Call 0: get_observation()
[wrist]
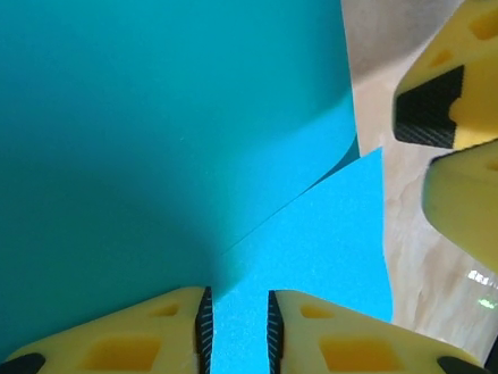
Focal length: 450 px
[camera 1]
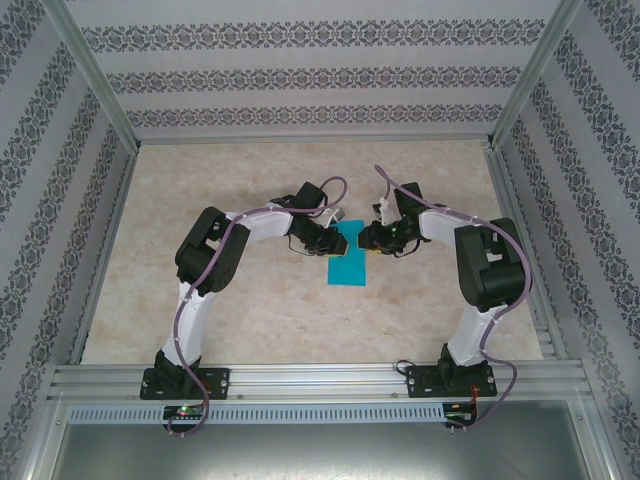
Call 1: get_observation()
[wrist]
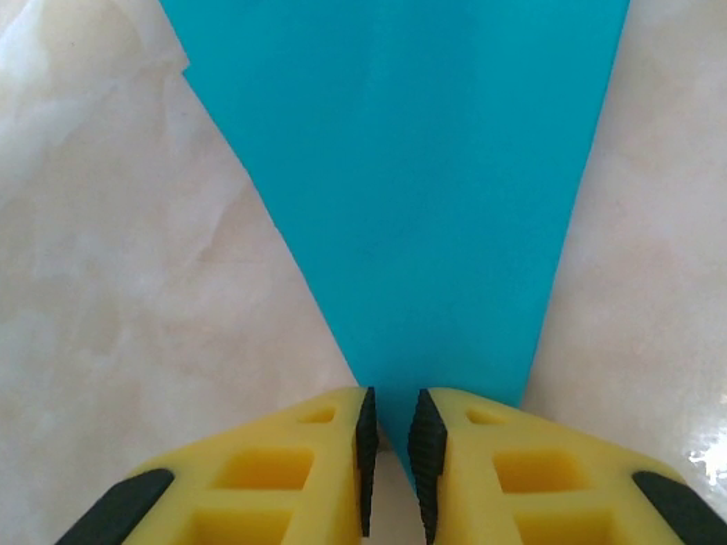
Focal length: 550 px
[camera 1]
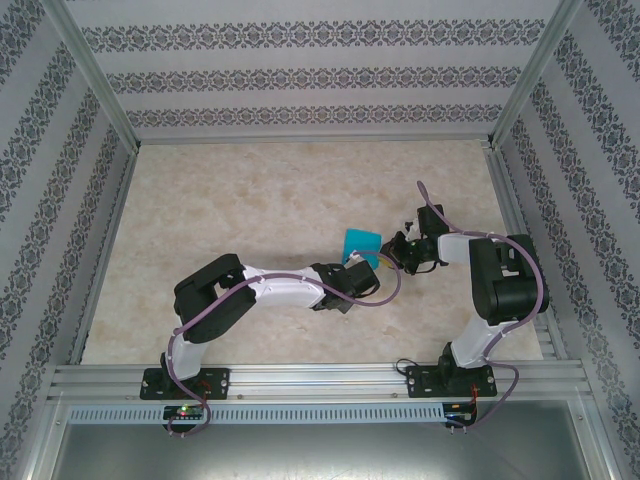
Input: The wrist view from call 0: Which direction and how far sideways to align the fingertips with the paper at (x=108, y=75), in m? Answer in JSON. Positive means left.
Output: {"left_m": 0.021}
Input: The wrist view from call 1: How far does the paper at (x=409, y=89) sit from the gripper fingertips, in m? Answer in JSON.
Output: {"result_m": 0.055}
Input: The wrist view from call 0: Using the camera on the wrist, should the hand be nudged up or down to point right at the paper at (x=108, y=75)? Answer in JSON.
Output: {"result": "up"}
